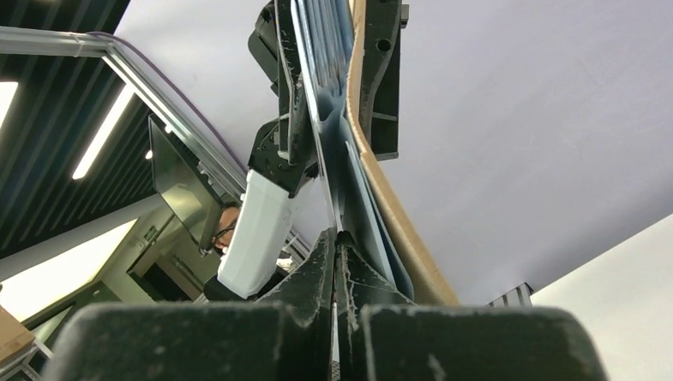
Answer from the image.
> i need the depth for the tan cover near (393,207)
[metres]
Approximately 0.117 metres.
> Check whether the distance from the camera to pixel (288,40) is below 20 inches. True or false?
true
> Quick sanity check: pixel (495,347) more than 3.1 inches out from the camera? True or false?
false
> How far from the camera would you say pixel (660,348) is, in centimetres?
39.8 centimetres, roughly.
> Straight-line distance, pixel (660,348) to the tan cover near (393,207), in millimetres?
approx 470 millimetres
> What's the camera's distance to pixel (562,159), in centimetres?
59.6 centimetres, roughly.
